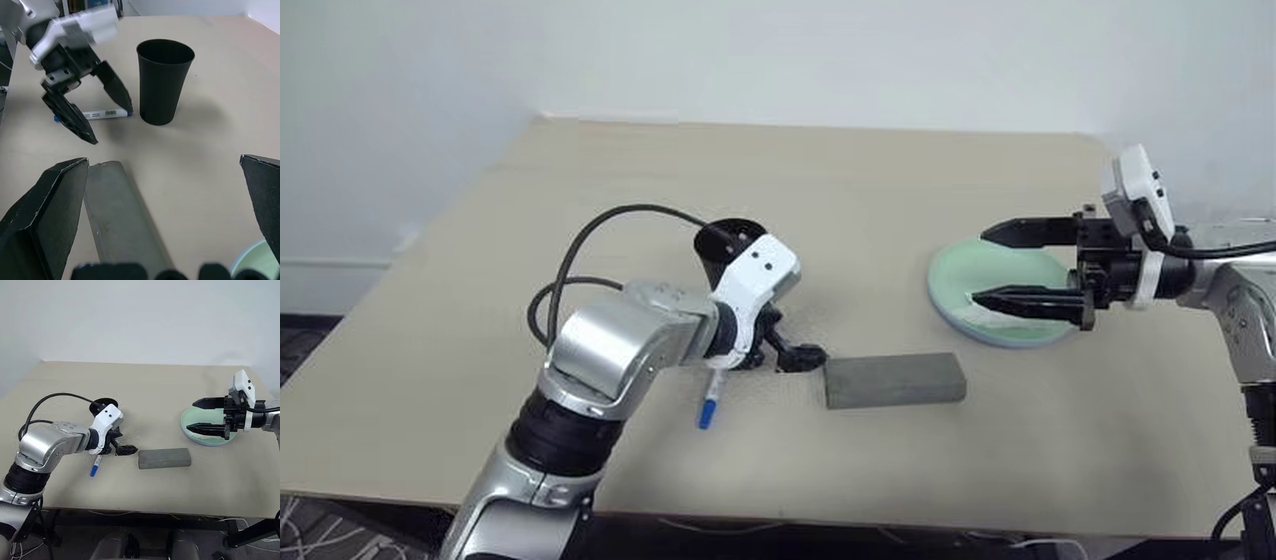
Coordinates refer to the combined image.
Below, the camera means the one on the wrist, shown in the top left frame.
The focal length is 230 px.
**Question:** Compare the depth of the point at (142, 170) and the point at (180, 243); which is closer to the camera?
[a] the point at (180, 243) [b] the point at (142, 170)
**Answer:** a

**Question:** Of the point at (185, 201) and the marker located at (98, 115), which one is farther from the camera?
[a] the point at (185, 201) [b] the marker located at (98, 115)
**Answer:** b

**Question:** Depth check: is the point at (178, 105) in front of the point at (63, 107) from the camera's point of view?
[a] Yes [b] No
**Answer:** b

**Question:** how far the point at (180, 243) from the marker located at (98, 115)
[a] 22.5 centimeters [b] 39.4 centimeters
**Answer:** a

